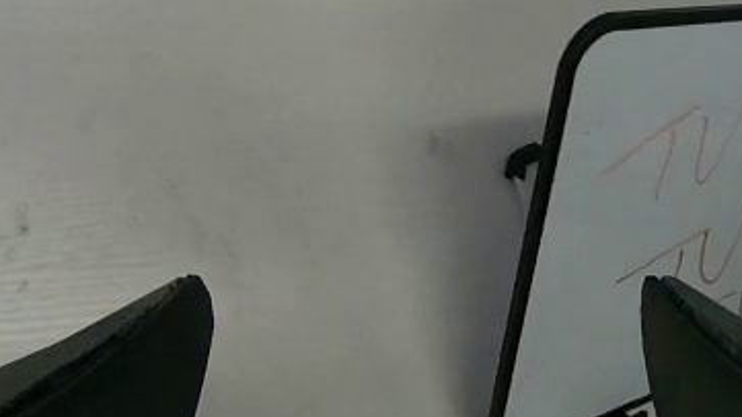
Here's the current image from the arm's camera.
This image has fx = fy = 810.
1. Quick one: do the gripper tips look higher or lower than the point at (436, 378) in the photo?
In the photo, the gripper tips appear higher than the point at (436, 378).
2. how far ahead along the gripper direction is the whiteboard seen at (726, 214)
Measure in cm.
About 16 cm, forward only.
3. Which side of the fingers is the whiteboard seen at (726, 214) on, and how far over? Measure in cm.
13 cm to the right, roughly.
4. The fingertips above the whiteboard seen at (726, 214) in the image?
No.
